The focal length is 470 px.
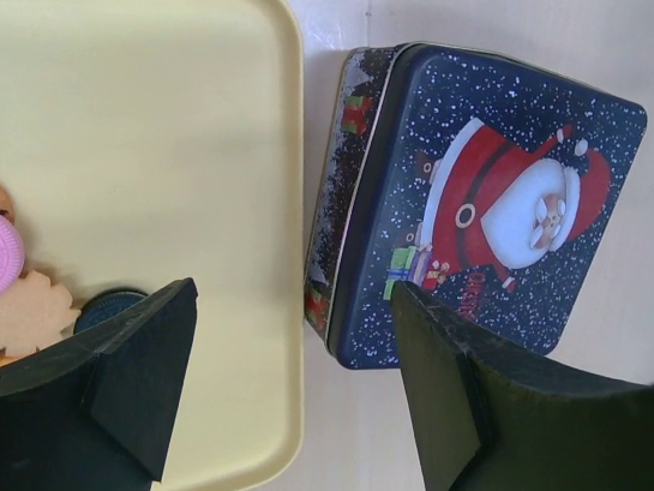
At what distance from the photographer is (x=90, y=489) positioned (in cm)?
8.0

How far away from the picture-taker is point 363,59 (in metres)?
0.24

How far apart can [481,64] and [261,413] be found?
0.812 feet

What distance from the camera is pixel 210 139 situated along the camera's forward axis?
0.24m

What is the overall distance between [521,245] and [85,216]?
23.7cm

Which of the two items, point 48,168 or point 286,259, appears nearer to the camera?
point 48,168

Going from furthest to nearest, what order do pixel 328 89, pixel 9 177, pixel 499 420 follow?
1. pixel 328 89
2. pixel 9 177
3. pixel 499 420

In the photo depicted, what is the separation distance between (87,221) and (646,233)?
462 mm

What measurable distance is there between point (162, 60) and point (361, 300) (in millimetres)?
153

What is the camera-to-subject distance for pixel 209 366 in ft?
0.94

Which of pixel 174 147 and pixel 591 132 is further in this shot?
pixel 591 132

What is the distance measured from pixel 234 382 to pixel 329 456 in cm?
11.5

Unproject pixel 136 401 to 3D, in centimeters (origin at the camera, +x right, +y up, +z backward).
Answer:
(-4.1, -3.3, -9.9)

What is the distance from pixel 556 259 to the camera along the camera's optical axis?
0.955ft

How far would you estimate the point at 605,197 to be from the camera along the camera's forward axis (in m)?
0.29

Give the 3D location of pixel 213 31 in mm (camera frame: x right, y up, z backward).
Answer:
(-56, 104, -225)

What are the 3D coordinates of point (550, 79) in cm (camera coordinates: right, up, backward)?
(11.2, 8.4, -23.7)

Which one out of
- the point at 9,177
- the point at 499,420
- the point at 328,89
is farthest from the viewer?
the point at 328,89

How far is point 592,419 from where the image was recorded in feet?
0.15

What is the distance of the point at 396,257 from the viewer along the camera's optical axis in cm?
24.0

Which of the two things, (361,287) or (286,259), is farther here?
(286,259)

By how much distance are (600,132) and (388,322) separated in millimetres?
160

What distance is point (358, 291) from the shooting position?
240 mm
